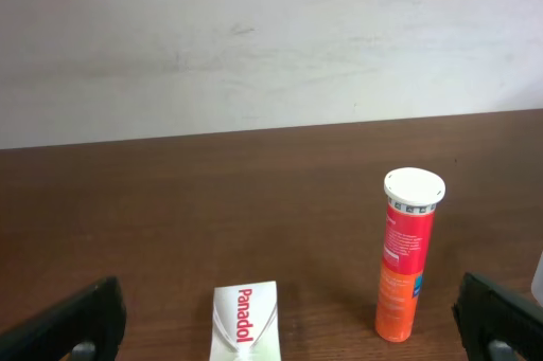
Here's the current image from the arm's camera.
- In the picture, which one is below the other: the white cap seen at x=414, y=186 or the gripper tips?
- In the picture, the gripper tips are below the white cap seen at x=414, y=186.
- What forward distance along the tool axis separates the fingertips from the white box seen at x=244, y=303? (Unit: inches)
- It's 4.7 in.
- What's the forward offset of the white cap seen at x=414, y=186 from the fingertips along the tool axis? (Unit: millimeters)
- 105 mm ahead.
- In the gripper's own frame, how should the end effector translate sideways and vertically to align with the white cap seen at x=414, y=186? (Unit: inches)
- In the gripper frame, pointing the fingers straight at the white cap seen at x=414, y=186 calls for a shift of 2.8 in to the right and 0.9 in down.
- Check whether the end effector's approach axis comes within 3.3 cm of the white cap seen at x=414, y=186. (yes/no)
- no
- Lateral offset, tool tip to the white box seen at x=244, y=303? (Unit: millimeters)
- For the white box seen at x=244, y=303: 36 mm to the left.
